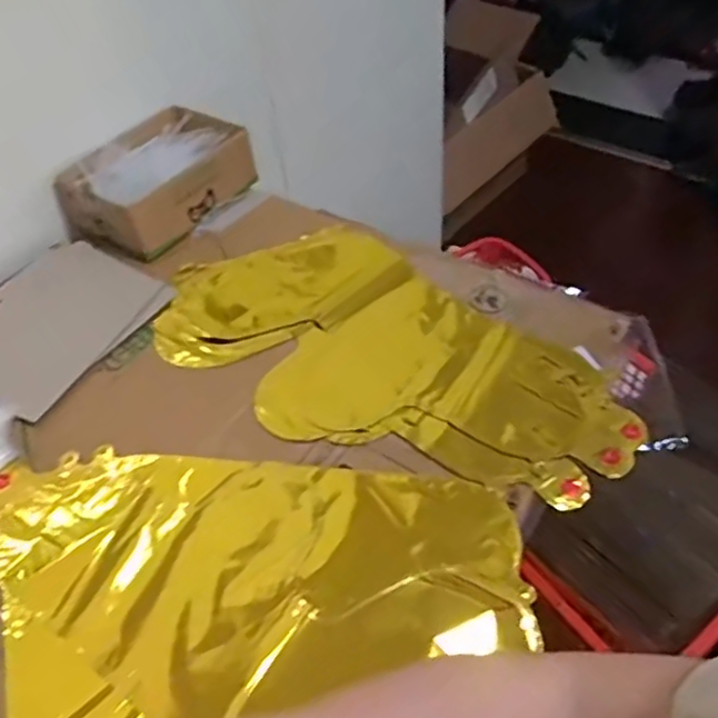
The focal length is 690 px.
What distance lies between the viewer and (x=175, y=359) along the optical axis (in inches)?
25.96

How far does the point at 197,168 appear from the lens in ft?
2.52

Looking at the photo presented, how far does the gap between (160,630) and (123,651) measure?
2.6cm

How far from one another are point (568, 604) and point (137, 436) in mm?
487

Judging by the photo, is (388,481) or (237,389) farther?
(237,389)

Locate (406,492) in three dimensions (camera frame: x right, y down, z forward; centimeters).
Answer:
(3.7, 10.4, 54.1)

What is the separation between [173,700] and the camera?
1.470 ft

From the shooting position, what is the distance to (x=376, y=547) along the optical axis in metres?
0.52

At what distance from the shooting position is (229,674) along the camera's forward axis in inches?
18.06

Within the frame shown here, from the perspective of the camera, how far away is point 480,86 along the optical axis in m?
1.81

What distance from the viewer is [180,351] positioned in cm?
66.4

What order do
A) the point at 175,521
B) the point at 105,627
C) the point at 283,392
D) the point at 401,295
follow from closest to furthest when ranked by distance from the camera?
1. the point at 105,627
2. the point at 175,521
3. the point at 283,392
4. the point at 401,295

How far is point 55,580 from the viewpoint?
50.6cm

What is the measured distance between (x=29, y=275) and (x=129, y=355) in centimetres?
19.2

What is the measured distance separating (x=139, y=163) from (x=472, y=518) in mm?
550

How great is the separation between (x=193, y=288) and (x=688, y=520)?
2.012 feet

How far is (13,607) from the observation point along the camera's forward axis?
491mm

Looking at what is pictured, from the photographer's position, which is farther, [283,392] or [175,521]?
[283,392]

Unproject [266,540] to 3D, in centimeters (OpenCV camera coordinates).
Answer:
(-7.0, 13.7, 52.2)

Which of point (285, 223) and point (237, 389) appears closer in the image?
point (237, 389)

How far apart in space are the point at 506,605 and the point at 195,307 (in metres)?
0.41

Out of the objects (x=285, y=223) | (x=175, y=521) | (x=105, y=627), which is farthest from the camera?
(x=285, y=223)

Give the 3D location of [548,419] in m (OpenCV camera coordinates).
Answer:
(0.158, 0.050, 0.578)
